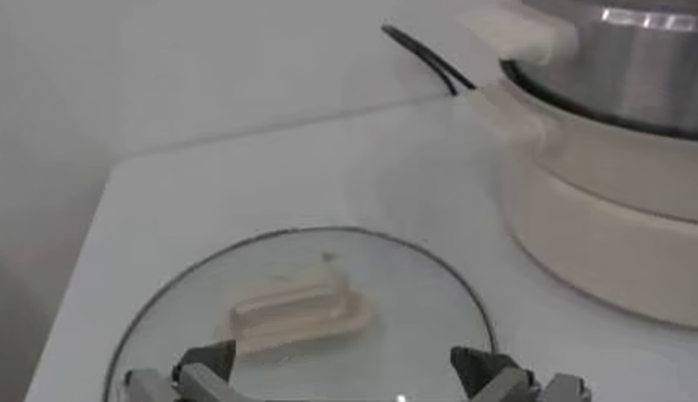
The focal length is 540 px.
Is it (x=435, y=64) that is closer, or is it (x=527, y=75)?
(x=527, y=75)

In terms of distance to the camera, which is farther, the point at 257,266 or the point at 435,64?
the point at 435,64

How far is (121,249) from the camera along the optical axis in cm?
48.7

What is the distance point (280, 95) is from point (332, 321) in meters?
0.36

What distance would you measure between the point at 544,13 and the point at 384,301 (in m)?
0.22

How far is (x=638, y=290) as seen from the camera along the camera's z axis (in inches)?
14.14

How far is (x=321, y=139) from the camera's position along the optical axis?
633mm

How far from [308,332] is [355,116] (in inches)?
14.88

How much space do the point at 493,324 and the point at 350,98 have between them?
0.37 m

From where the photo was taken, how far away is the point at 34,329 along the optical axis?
725 mm

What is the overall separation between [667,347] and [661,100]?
161 millimetres

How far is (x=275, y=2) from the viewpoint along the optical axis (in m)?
0.59

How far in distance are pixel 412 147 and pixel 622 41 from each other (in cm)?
31.2

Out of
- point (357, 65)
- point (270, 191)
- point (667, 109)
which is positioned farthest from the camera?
point (357, 65)

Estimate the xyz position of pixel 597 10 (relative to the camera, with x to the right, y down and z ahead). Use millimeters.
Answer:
(133, -102, 303)

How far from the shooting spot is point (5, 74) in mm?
561

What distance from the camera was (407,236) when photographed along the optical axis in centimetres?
47.0

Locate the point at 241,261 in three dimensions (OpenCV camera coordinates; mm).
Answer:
(-92, 51, 452)

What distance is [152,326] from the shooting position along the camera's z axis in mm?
396

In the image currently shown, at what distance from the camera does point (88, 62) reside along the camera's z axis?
1.891 ft

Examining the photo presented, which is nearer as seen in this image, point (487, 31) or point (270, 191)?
point (487, 31)

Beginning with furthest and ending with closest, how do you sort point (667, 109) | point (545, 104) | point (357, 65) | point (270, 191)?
point (357, 65) → point (270, 191) → point (545, 104) → point (667, 109)

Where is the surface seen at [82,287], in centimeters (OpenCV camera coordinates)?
(-23.2, 7.5, 44.8)
